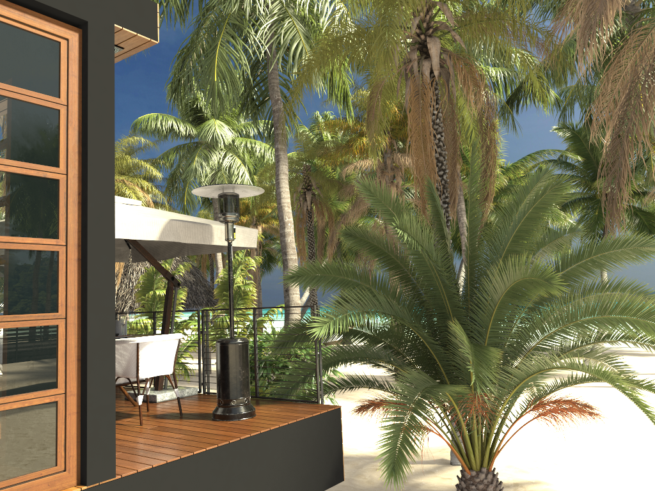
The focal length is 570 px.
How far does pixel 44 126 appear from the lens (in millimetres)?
3508

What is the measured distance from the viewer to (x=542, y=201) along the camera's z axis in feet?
20.6

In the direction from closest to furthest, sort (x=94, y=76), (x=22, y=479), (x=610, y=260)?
(x=22, y=479) → (x=94, y=76) → (x=610, y=260)

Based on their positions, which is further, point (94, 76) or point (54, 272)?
point (94, 76)

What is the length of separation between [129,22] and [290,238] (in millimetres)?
10183

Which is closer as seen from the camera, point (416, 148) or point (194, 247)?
point (194, 247)

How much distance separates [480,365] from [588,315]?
72.0 inches

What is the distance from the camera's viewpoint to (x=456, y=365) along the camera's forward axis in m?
6.69

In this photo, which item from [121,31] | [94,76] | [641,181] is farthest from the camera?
[641,181]

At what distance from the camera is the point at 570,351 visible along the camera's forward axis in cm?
700

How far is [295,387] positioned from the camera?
6.24 m

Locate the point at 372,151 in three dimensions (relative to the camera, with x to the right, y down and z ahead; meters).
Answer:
(1.01, -1.87, 12.71)

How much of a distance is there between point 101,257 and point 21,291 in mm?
505

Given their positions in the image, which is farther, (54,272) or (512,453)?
(512,453)

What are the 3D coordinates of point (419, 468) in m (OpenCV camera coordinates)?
(1.50, 3.81, 9.21)

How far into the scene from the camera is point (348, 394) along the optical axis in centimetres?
1838

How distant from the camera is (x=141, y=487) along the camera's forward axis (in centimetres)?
370

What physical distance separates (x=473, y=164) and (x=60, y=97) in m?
4.93

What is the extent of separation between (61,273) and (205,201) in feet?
99.4

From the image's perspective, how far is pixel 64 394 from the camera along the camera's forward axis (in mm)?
3428

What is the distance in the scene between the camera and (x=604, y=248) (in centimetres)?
660

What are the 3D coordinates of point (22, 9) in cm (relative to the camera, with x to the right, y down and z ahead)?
(-185, -137, 345)

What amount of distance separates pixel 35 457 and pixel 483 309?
4811mm
